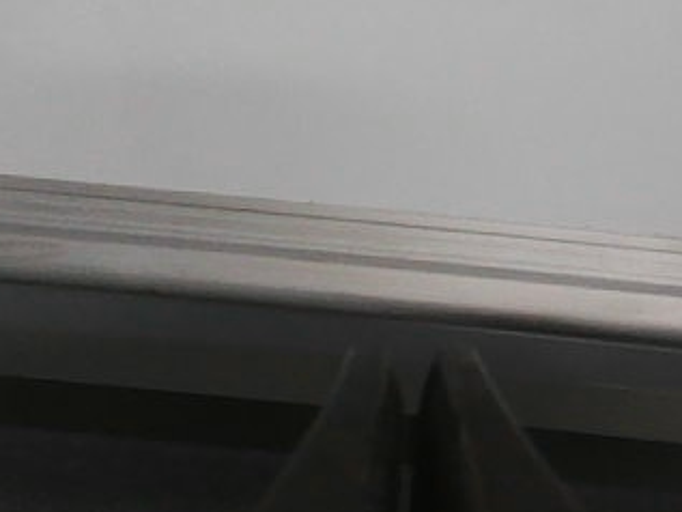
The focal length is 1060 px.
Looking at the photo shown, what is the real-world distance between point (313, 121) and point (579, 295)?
0.205 feet

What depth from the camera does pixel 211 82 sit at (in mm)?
213

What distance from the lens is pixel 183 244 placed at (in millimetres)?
212

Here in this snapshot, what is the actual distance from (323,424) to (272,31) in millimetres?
130

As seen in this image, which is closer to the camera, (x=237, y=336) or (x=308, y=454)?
(x=308, y=454)

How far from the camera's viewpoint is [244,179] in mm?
213

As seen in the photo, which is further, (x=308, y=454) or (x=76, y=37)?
(x=76, y=37)

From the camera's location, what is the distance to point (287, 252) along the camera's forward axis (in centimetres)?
21.0

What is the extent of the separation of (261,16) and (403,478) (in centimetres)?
12.4

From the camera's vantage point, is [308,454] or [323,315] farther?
[323,315]

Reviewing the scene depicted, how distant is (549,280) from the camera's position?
20.6 centimetres

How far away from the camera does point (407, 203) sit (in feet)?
0.689

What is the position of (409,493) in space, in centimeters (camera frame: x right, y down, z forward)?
(0.7, 2.5, 11.6)

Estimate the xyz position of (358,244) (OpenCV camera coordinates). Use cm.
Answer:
(0.3, -0.2, 21.0)

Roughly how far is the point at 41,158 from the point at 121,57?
0.083 ft

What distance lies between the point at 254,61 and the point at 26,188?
0.051 meters

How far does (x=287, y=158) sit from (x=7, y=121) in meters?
0.056

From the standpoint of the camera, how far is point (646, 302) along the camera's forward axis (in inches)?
8.03

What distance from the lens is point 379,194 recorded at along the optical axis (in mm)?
211

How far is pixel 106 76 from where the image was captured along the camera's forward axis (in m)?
0.214

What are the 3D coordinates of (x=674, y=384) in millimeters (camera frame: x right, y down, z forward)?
(66, 25, 211)
